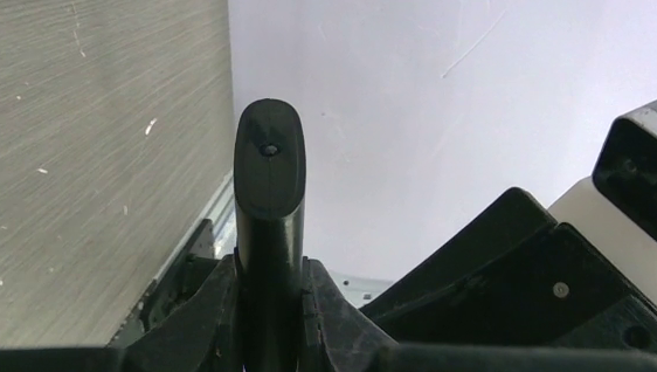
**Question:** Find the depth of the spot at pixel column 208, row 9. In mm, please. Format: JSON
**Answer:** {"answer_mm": 620}

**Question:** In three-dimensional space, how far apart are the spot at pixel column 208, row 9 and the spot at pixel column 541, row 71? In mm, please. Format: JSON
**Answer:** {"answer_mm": 463}

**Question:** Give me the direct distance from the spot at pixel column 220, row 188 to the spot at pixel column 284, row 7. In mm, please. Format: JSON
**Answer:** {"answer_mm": 273}

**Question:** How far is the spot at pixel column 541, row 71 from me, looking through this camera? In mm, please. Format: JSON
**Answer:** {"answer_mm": 737}

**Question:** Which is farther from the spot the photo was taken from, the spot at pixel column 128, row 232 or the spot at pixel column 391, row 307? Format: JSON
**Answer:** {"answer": "spot at pixel column 128, row 232"}

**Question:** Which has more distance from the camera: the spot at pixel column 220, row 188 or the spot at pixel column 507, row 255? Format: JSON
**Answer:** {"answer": "spot at pixel column 220, row 188"}

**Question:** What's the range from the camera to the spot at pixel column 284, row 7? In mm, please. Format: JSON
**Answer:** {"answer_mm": 717}

